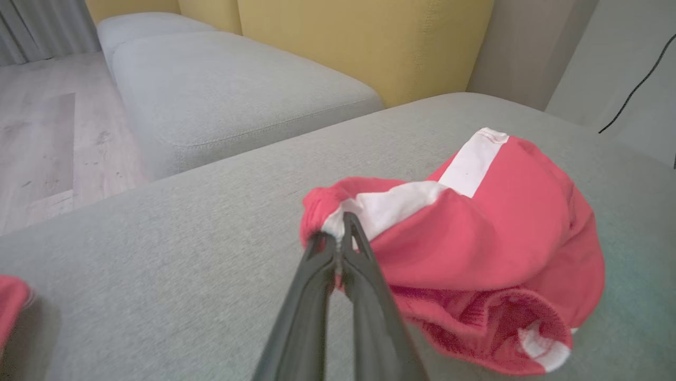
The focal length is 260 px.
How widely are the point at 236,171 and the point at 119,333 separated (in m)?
0.20

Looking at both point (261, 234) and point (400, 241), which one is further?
point (261, 234)

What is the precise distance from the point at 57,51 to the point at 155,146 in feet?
10.45

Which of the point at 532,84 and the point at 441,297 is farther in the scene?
the point at 532,84

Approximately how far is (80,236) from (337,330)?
25.6 cm

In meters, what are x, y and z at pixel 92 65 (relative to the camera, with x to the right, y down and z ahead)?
(-2.003, -1.109, 1.980)

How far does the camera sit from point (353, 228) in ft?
0.30

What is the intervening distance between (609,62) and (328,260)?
1.18m

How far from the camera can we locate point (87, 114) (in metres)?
1.30

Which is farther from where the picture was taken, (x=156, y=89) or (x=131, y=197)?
(x=156, y=89)

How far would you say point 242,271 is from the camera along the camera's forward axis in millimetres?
205

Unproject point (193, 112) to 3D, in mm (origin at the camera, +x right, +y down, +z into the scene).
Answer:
(-288, -178, 505)

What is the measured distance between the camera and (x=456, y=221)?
6.15 inches

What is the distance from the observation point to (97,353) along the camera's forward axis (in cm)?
15.7

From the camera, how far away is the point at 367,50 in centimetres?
73.3

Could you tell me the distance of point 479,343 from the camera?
0.14 metres

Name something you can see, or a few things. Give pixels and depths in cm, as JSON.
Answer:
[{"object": "shorts", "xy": [475, 254], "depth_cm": 14.6}]

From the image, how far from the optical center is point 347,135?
1.296 feet
